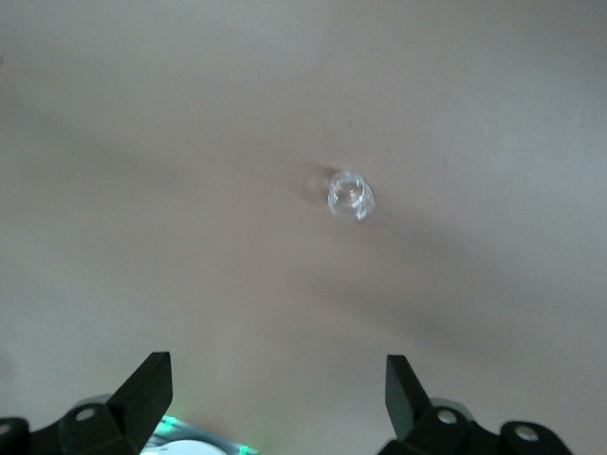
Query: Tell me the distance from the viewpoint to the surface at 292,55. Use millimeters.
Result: Looks like 407 mm.
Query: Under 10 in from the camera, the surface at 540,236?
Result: No
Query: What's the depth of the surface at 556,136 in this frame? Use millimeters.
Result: Looks like 419 mm.
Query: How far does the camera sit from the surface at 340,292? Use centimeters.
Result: 50.3 cm from the camera.
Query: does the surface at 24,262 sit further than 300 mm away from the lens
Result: Yes
